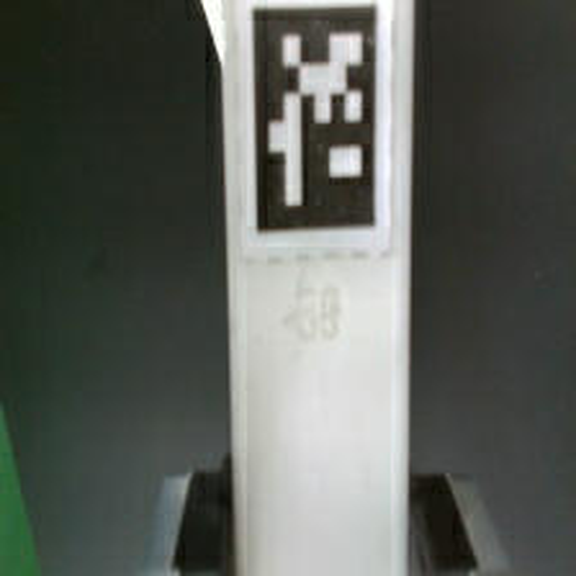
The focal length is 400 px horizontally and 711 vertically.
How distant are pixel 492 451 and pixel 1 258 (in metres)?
0.326

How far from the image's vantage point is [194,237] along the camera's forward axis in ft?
0.673

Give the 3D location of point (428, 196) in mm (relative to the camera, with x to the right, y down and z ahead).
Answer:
(50, -18, 149)

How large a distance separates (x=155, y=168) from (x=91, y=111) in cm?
5.5

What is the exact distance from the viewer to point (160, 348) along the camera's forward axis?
0.221 metres

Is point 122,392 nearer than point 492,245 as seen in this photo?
No

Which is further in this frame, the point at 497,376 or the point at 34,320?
the point at 34,320

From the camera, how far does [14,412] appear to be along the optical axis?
0.302m

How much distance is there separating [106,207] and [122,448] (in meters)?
0.081

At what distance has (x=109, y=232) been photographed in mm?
236

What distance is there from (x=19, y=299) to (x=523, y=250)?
31.1 centimetres

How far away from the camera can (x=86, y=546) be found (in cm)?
26.6

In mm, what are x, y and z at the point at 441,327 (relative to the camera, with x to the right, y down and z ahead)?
(55, 9, 149)

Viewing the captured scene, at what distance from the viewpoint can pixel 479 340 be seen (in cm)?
14.3

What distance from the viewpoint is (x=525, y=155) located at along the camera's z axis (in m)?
0.133

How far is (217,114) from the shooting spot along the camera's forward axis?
7.63 inches

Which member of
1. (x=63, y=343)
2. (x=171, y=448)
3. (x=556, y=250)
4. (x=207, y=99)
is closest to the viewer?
(x=556, y=250)

